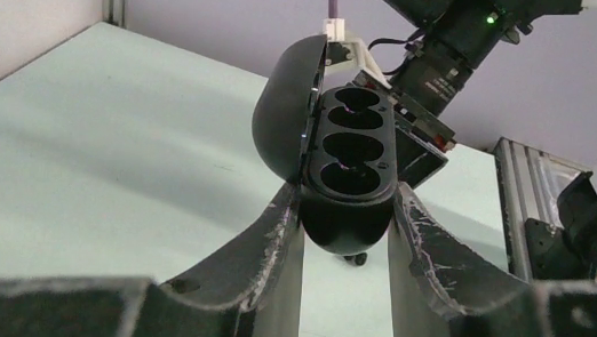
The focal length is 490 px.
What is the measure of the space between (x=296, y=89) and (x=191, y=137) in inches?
21.75

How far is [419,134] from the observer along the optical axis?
42.3 cm

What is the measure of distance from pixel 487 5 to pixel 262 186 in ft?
1.19

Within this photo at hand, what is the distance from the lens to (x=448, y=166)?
76.3 centimetres

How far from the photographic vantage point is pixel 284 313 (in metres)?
0.09

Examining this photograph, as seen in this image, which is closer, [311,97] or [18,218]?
[311,97]

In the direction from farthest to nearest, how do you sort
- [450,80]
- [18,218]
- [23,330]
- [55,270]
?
[18,218]
[55,270]
[450,80]
[23,330]

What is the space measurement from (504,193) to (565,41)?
0.871ft

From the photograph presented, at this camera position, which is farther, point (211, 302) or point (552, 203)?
point (552, 203)

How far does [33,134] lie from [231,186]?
0.24 m

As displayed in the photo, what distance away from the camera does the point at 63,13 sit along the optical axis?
77.0 centimetres

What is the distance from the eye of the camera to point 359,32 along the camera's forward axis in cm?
81.6

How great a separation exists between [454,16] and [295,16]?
18.62 inches

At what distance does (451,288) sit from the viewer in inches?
2.86

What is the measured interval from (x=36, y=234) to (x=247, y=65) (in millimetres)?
490

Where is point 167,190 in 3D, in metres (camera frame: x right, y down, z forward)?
(-0.150, 0.024, 0.601)

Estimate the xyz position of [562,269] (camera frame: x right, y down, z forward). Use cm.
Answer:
(32.8, 12.6, 58.6)

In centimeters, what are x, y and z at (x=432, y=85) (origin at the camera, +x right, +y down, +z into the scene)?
(11.8, -7.3, 41.6)

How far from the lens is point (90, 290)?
0.04 metres

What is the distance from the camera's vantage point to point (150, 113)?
0.70 metres

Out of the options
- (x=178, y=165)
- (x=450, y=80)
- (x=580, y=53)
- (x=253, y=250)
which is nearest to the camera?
(x=253, y=250)

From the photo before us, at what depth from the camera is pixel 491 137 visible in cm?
86.9

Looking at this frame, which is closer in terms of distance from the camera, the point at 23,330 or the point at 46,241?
the point at 23,330
